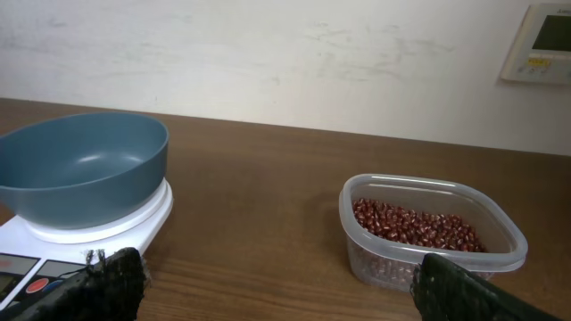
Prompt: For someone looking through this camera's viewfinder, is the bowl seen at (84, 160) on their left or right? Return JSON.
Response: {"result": "left"}

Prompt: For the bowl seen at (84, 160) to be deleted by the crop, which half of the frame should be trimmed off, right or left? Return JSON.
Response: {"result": "left"}

